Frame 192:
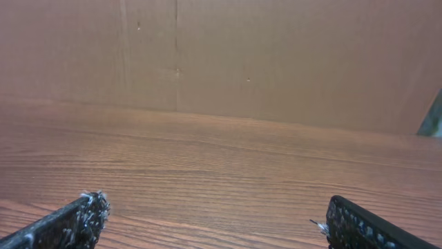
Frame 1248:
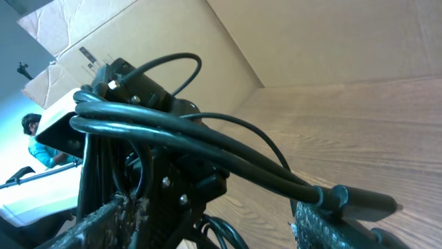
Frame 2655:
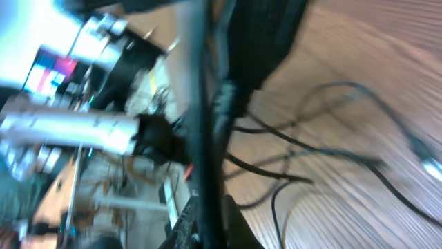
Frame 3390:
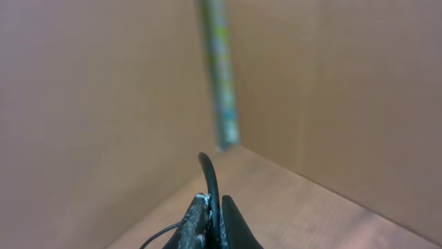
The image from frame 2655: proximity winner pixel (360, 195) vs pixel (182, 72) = pixel (360, 195)
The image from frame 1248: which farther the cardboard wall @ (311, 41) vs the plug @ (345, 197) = cardboard wall
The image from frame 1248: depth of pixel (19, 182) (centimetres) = 33.1
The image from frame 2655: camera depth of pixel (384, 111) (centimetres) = 28.2
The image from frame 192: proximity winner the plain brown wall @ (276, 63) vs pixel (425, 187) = pixel (425, 187)
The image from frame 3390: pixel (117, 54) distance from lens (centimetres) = 39.0
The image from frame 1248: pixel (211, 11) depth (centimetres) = 104.0
